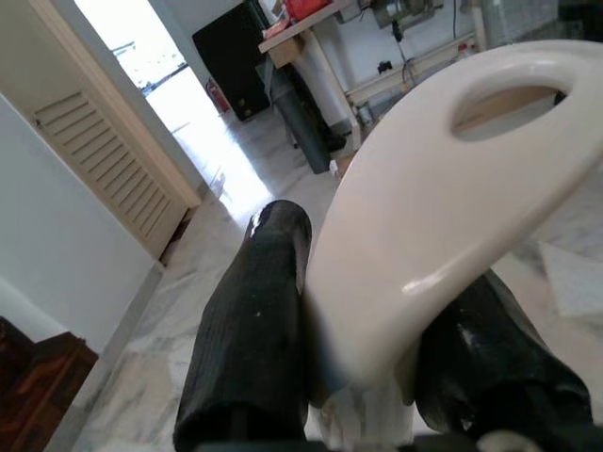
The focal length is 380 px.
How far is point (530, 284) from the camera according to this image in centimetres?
90.4

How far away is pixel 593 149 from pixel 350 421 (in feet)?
0.20

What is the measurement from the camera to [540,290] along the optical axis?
2.897 feet

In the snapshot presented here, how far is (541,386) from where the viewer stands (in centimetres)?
6.6

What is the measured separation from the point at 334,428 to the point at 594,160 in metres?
0.06

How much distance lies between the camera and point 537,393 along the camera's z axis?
0.216ft

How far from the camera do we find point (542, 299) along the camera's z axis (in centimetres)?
86.7

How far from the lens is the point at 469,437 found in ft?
0.23

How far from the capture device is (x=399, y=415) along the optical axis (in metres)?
0.07

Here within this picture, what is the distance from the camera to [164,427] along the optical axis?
3.605 ft

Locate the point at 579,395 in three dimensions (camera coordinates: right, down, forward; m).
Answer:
(0.050, 0.031, 0.067)

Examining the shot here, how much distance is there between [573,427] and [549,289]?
98.3cm

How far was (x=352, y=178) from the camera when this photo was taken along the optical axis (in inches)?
2.64

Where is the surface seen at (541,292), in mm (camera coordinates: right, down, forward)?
(566, 166, 880)

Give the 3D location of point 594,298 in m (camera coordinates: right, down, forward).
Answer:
(0.644, 0.169, 0.819)
